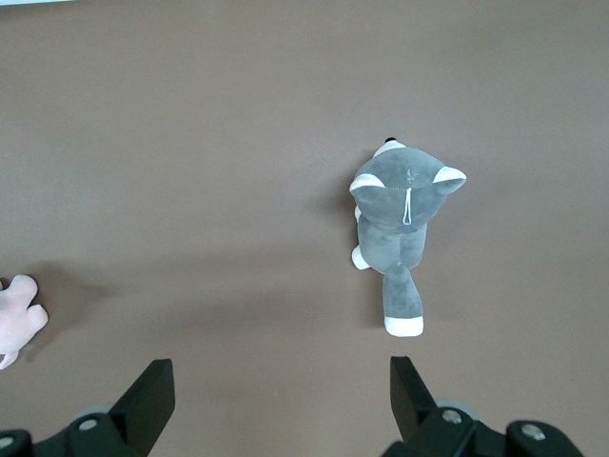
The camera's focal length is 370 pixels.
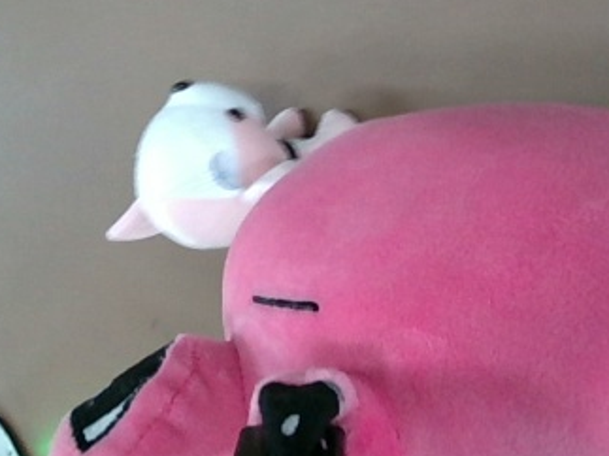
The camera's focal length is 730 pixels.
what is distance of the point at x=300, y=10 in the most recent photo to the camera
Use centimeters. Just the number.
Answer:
57.3
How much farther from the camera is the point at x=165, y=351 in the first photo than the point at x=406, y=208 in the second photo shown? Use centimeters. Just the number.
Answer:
40.7
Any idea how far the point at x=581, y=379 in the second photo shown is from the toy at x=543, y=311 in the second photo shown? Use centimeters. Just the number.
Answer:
1.9
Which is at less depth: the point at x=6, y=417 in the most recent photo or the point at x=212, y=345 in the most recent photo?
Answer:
point at x=212, y=345 in the most recent photo
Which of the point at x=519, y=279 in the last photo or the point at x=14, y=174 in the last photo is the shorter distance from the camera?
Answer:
point at x=519, y=279 in the last photo
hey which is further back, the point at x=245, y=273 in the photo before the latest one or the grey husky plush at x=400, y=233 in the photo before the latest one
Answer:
point at x=245, y=273 in the photo before the latest one
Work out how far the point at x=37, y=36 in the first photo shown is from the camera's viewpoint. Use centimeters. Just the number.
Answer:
58.4
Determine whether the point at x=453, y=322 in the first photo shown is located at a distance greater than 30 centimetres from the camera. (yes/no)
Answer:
Yes
